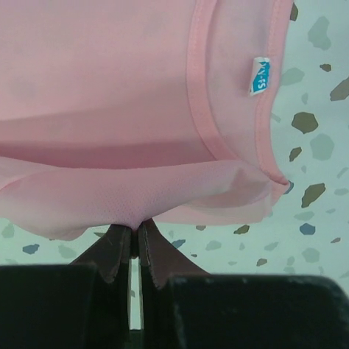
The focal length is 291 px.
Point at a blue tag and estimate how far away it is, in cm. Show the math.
Position in the image: (259, 75)
Endpoints: (258, 93), (262, 58)
Size in pixels = √((262 − 258)² + (93 − 58)²) = 35 px
Actual size ≈ 2.5 cm
Distance = focal length × actual size ÷ size in pixels = 291 × 2.5 ÷ 35 = 20.8 cm
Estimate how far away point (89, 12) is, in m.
0.202
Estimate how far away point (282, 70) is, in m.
0.211
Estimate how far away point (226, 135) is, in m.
0.233
